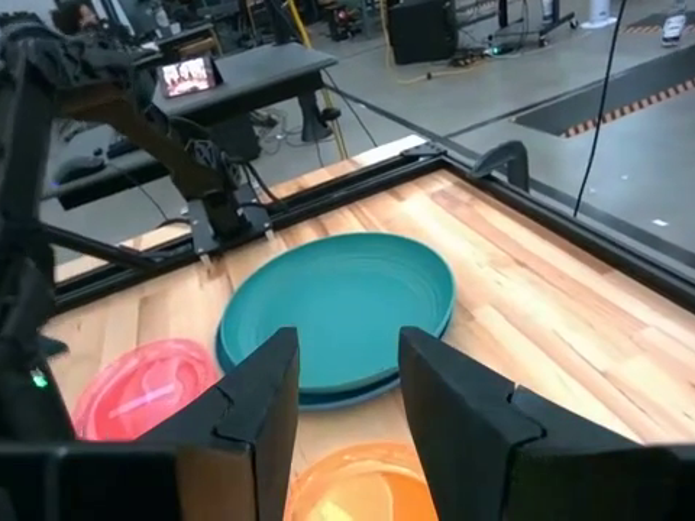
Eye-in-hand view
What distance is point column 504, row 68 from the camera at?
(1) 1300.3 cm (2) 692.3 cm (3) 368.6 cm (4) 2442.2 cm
(3)
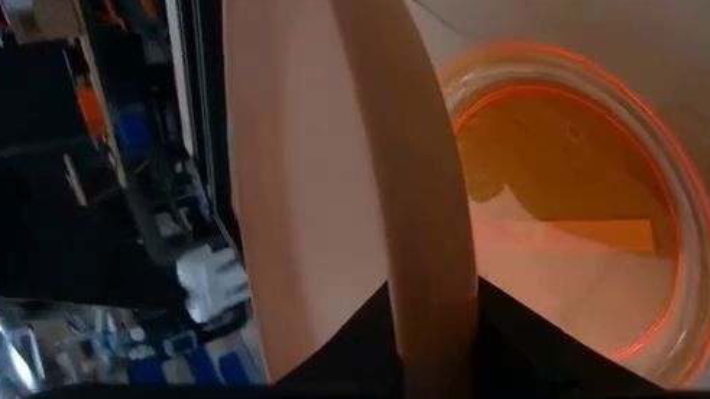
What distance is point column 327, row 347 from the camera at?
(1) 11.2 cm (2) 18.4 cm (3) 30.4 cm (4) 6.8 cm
(4)
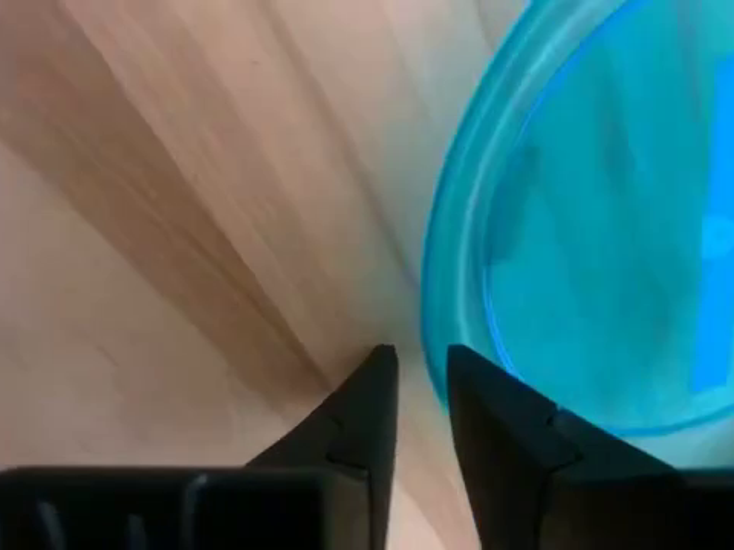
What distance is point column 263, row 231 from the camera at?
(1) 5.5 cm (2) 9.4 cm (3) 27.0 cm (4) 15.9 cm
(2)
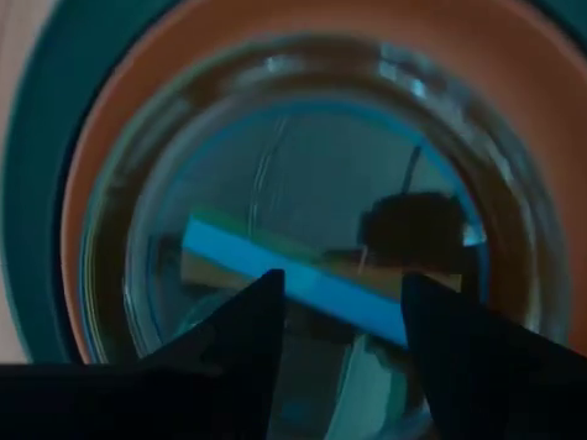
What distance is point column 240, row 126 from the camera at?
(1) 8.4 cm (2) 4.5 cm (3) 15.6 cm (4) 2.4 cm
(3)
